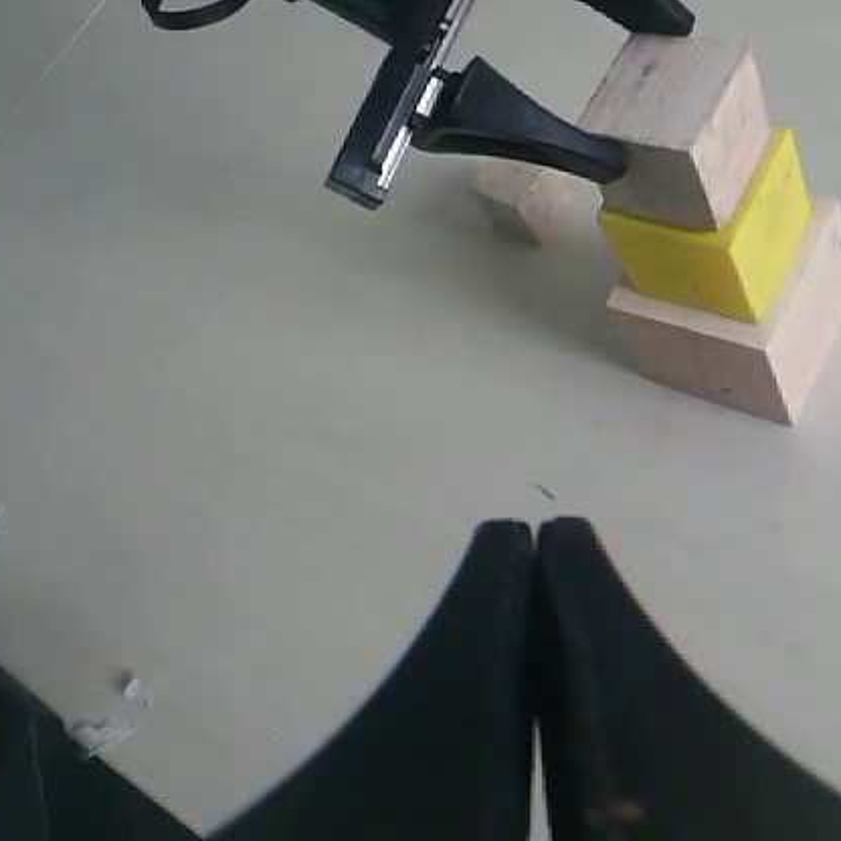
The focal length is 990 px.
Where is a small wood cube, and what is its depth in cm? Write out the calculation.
Location: (680, 102)
Opposite edges: (668, 223), (681, 40)
Apparent size = sqrt((681 - 668)^2 + (223 - 40)^2) = 183 px
Physical size: about 6.8 cm
Depth = focal length * physical size / apparent size = 990 * 6.8 / 183 = 36.8 cm
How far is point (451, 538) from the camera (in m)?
0.514
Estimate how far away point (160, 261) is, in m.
0.709
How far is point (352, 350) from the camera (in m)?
0.603
